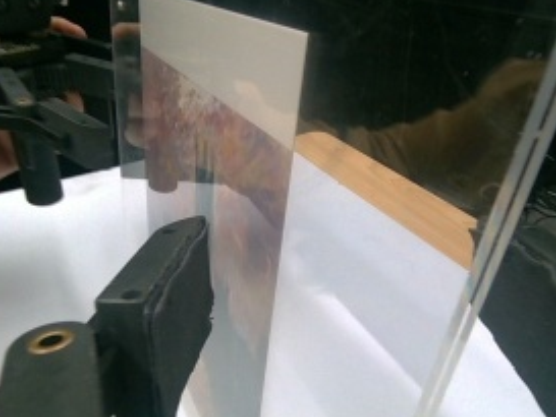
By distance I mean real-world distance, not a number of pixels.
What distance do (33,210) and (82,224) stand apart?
72mm

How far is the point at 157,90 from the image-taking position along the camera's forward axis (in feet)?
0.553

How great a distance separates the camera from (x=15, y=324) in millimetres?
360

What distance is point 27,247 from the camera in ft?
1.469

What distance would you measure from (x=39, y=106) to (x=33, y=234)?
0.950 ft

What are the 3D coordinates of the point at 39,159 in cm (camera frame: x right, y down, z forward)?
(-16.0, -3.3, 30.8)

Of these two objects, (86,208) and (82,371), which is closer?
(82,371)

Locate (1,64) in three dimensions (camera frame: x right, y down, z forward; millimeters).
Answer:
(-153, -80, 255)

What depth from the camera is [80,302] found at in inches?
14.91

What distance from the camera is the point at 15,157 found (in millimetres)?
334

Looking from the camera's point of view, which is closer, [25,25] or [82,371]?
[82,371]

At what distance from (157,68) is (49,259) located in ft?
1.084

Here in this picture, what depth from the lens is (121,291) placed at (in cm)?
7.4

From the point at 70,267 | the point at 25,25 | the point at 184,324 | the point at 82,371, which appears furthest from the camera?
the point at 70,267

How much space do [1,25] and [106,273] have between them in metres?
0.219

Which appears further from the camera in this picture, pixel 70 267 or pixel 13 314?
pixel 70 267

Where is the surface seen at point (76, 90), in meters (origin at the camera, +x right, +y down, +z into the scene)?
(-0.125, -0.074, 0.285)

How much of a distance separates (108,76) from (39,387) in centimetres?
24.3

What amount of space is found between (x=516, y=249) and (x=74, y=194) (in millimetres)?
534

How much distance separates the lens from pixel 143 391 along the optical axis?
7.3 cm

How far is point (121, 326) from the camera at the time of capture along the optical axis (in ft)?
0.233

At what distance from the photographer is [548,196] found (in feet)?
5.823

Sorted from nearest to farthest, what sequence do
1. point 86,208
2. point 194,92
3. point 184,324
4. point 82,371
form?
point 82,371 < point 184,324 < point 194,92 < point 86,208
